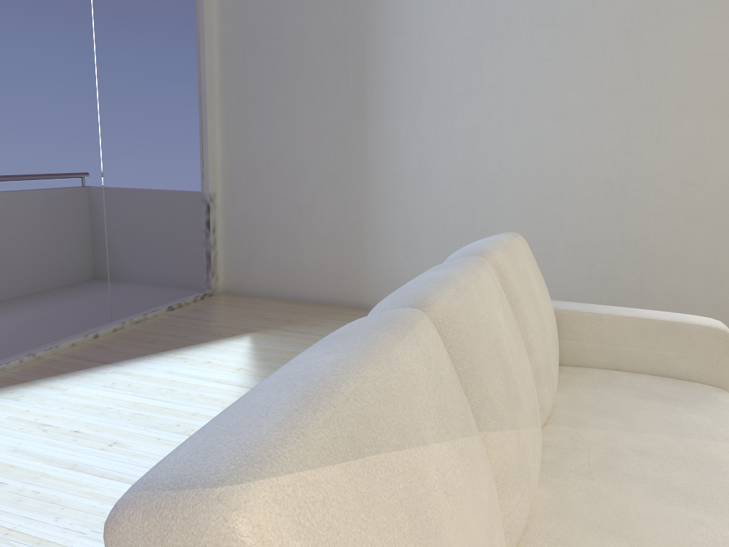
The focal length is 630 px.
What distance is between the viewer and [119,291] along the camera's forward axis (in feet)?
12.7

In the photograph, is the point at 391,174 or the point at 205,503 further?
the point at 391,174

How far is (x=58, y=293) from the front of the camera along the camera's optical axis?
11.2 ft

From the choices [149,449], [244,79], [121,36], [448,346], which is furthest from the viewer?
[244,79]

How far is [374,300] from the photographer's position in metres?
4.43

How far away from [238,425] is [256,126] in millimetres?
4128

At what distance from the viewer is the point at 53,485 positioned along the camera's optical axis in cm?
208

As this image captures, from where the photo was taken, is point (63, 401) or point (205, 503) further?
point (63, 401)

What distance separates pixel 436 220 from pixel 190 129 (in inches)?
71.6

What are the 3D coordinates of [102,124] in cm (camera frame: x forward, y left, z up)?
(362, 150, 85)

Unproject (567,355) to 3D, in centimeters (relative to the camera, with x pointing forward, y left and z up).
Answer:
(224, -72, -29)

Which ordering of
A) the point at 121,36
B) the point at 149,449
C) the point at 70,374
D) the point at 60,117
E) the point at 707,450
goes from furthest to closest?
the point at 121,36 > the point at 60,117 > the point at 70,374 > the point at 149,449 > the point at 707,450

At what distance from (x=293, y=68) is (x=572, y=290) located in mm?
2374

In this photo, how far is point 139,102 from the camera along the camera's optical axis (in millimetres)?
3890

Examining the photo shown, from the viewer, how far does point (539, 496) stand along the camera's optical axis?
1357 millimetres

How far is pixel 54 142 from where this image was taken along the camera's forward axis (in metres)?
3.31

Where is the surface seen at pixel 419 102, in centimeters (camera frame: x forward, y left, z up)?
(408, -36, 110)

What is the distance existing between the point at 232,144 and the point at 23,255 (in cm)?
182

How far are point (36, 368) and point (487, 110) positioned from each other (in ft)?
9.63

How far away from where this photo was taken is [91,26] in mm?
3483

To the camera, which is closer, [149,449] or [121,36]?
[149,449]

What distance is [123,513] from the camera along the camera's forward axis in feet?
1.78

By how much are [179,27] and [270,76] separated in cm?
67
